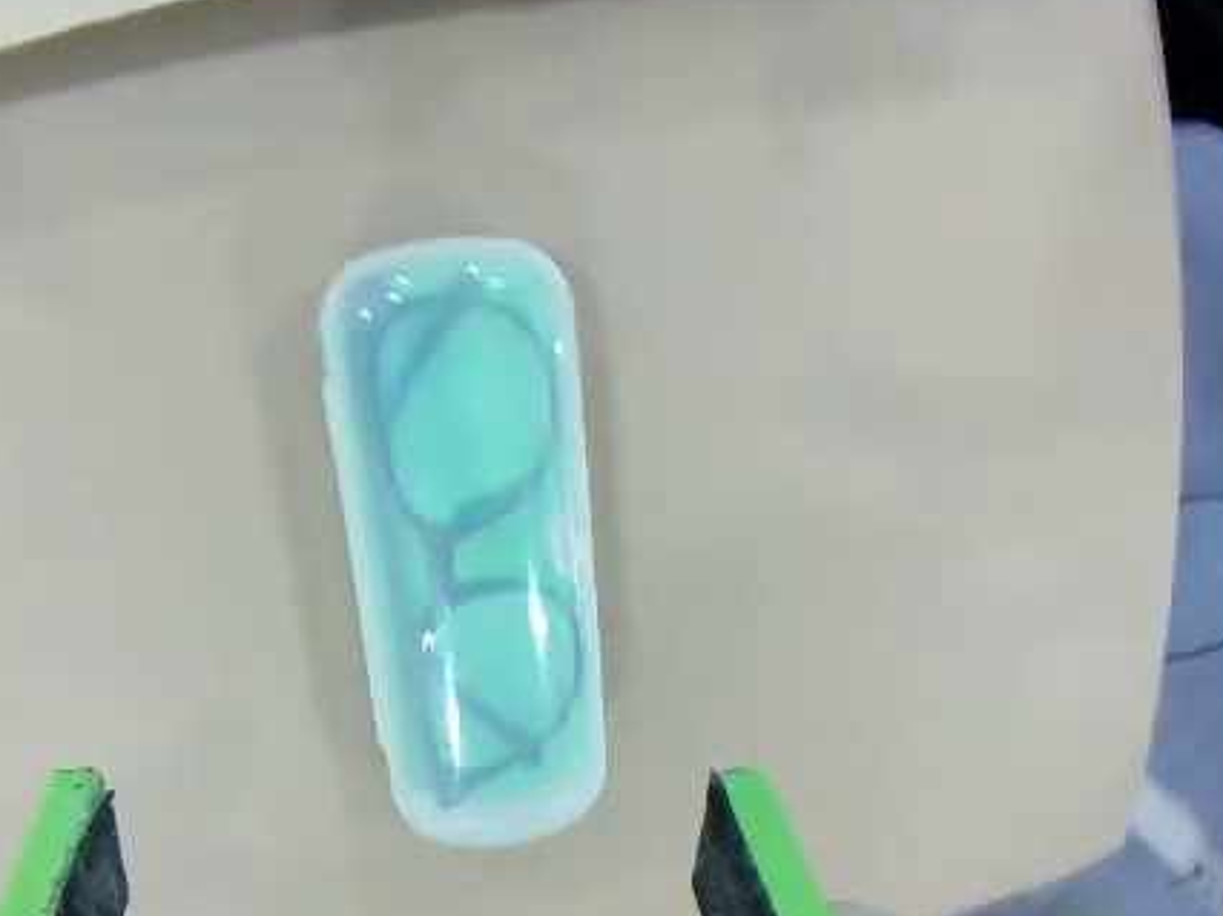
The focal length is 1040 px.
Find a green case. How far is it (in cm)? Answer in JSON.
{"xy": [460, 578], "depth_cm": 26.2}
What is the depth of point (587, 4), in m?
0.238
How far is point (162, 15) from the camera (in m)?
0.228
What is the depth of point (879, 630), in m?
0.304
